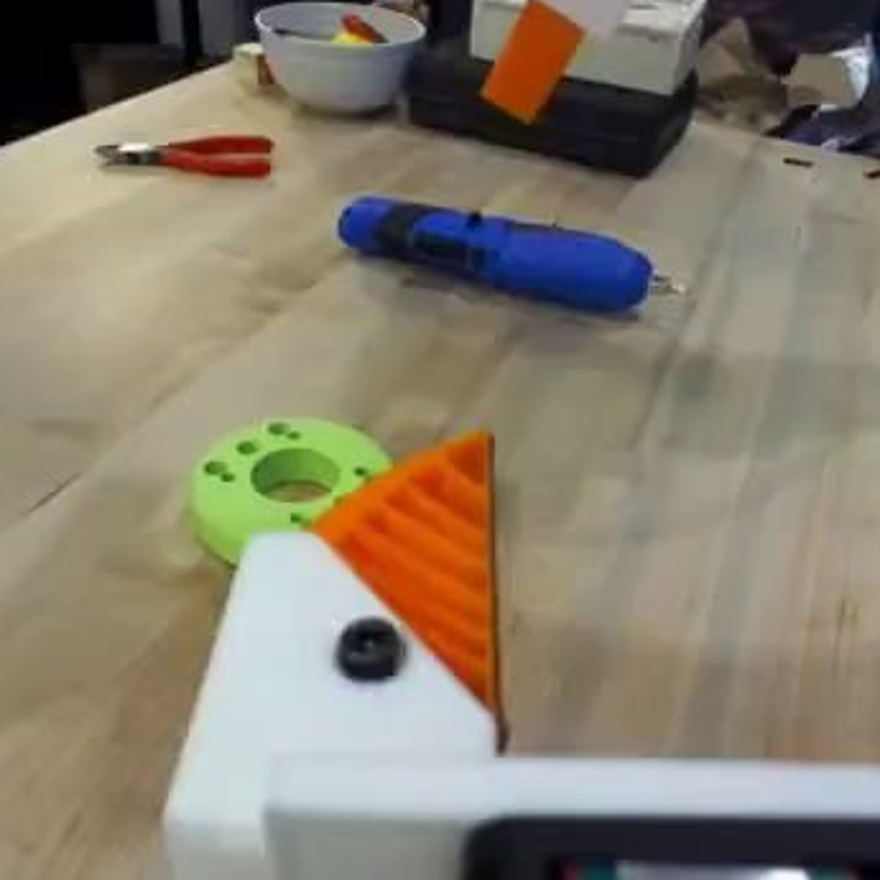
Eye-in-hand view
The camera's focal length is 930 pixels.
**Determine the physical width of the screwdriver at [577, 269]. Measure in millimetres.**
43 mm.

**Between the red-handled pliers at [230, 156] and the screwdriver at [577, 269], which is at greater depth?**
The red-handled pliers.

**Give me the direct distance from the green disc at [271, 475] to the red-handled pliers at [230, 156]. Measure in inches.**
16.3 in.

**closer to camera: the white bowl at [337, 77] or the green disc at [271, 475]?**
The green disc.

